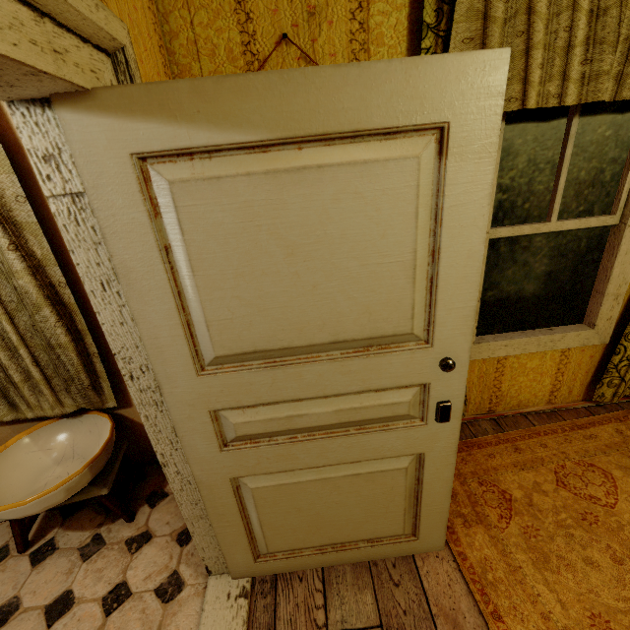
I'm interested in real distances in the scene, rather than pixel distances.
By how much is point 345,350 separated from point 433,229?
1.61 feet

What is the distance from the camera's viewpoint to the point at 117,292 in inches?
38.7

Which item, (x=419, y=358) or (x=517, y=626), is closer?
(x=419, y=358)

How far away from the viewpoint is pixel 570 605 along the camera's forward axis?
1419 mm

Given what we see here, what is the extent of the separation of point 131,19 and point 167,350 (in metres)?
1.14

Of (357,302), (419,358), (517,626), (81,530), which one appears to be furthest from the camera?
(81,530)

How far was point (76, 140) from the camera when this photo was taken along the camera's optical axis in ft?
2.56

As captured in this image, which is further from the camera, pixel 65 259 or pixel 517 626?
pixel 65 259

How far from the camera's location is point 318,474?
136 centimetres

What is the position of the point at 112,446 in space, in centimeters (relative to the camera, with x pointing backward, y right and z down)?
(-192, -123, 80)

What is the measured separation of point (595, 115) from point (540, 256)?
0.78 meters

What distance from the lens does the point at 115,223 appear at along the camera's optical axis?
869mm

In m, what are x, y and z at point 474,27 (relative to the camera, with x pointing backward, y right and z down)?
(-1.30, 0.66, -1.19)

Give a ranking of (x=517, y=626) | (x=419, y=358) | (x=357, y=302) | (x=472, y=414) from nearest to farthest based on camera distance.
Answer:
(x=357, y=302) < (x=419, y=358) < (x=517, y=626) < (x=472, y=414)

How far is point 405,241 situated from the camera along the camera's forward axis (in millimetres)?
951

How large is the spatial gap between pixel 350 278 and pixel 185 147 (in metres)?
0.57

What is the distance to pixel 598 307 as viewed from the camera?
7.02 feet

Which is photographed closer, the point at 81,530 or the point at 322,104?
the point at 322,104

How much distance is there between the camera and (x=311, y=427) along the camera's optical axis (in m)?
1.24

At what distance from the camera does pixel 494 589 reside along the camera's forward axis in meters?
1.50

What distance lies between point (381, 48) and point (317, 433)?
1.73 meters

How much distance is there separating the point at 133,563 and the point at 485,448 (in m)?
2.30

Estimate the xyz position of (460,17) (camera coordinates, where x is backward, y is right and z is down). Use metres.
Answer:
(-1.28, 0.59, -1.21)
